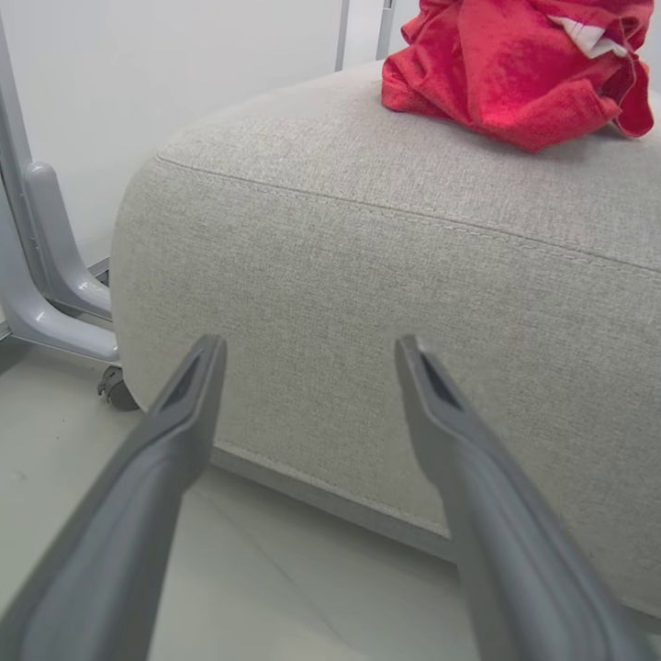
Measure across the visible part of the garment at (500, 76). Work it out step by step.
Real size ≈ 17.0 cm
Edges: (383, 76), (647, 76)
Size in pixels = 647 − 383 = 264 px
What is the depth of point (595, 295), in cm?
22.1
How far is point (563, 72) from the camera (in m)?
0.25
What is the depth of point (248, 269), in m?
0.28
